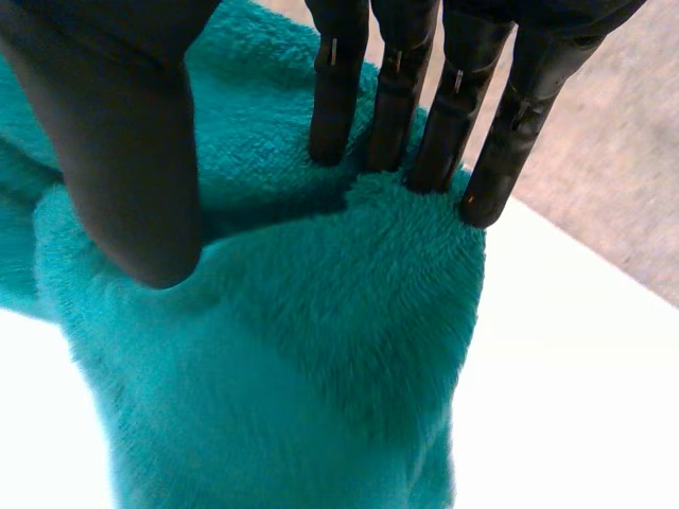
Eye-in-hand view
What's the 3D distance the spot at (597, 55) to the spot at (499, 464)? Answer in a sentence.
Measured point to point, the spot at (597, 55) and the spot at (499, 464) are 19.4 in apart.
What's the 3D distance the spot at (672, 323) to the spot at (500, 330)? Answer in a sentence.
Measured point to point, the spot at (672, 323) and the spot at (500, 330) are 11.8 in apart.
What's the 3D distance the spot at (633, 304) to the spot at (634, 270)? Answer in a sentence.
Measured point to point, the spot at (633, 304) and the spot at (634, 270) are 3.2 in apart.
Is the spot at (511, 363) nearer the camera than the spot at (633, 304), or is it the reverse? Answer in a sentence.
Of the spot at (633, 304) and the spot at (511, 363), the one nearer the lens is the spot at (511, 363).
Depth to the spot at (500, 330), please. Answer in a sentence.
The distance from the camera to the spot at (500, 330) is 12.7 in.
